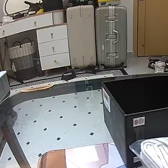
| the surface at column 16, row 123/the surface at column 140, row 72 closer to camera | the surface at column 16, row 123 |
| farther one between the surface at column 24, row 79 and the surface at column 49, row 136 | the surface at column 24, row 79 |
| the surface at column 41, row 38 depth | 6.3 ft |
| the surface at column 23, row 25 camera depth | 6.0 ft |
